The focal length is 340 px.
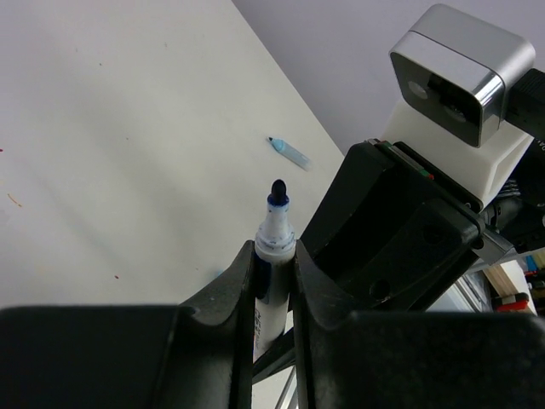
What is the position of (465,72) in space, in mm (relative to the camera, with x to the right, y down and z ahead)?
(61, -43, 108)

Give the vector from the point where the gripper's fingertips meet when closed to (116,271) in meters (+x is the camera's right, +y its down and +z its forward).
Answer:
(-0.139, 0.039, 0.140)

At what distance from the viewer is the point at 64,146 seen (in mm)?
304

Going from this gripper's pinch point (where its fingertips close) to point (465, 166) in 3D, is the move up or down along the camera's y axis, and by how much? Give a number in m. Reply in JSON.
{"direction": "up", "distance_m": 0.035}

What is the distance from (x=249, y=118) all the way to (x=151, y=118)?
0.186m

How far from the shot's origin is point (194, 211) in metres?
0.379

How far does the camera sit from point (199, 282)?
1.127ft

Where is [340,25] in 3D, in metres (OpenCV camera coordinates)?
(0.130, -0.373, 0.683)

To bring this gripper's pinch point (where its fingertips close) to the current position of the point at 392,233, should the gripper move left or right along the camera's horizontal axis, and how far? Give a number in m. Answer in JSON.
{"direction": "right", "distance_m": 0.057}

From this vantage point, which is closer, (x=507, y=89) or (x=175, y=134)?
(x=507, y=89)

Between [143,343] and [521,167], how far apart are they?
0.204 metres

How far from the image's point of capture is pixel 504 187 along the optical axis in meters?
0.186

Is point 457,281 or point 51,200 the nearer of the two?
point 51,200

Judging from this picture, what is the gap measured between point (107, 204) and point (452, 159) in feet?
0.943

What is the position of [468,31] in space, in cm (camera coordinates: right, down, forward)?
(6.4, -5.9, 11.1)

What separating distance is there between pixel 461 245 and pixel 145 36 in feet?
1.564

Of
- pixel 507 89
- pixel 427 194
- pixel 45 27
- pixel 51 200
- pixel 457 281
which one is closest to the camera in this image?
pixel 507 89

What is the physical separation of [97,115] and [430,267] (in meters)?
0.346

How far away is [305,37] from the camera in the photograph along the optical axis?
0.722m

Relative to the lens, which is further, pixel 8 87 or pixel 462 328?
pixel 8 87

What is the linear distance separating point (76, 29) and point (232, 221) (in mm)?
281

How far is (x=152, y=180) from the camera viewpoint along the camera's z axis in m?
0.356

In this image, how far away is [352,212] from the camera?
157mm

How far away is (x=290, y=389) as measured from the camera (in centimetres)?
36.6

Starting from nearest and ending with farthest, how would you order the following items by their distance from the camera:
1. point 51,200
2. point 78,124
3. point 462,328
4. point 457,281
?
point 462,328 < point 51,200 < point 78,124 < point 457,281

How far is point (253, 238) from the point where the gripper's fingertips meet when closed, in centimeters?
28.0

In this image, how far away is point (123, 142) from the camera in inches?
13.80
